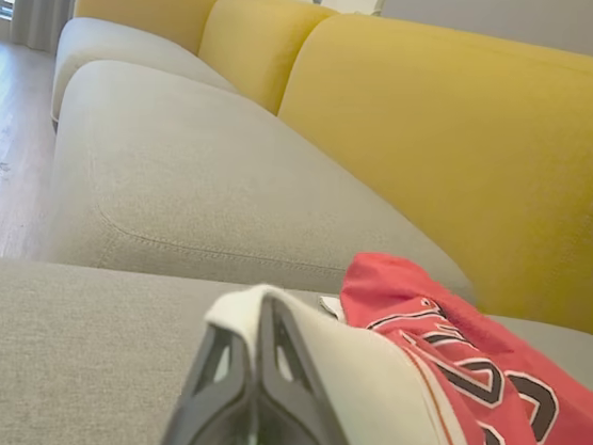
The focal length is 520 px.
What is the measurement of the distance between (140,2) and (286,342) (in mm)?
2718

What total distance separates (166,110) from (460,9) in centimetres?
92.2

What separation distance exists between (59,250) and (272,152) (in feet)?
1.507

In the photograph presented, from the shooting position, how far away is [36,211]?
3.918 feet

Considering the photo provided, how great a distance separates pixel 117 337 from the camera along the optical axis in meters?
0.278

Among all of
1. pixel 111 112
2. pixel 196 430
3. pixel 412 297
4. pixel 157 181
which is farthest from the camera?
pixel 111 112

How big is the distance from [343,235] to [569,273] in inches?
12.59

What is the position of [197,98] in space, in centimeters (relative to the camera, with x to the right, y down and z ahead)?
(-22.1, -27.3, 117.0)

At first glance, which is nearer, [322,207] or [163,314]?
[163,314]

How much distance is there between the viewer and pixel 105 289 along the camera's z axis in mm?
336

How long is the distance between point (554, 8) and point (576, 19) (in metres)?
0.074

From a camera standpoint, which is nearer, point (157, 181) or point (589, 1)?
point (157, 181)

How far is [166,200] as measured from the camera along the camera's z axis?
0.585 metres

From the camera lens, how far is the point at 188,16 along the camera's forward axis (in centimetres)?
255.5

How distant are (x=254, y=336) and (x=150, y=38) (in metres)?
2.271

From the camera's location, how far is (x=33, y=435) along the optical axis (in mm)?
196

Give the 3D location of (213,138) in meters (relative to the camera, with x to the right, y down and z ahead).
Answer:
(-0.139, -0.139, 0.873)

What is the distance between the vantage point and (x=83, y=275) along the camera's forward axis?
0.349m

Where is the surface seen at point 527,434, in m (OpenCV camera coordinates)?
(0.108, 0.100, 0.244)

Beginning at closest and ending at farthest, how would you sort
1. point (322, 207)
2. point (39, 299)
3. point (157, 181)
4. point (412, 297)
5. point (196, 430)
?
1. point (196, 430)
2. point (39, 299)
3. point (412, 297)
4. point (157, 181)
5. point (322, 207)

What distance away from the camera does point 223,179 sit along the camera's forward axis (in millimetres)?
687

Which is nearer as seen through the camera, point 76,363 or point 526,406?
point 76,363

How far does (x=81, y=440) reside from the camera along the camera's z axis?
0.203m
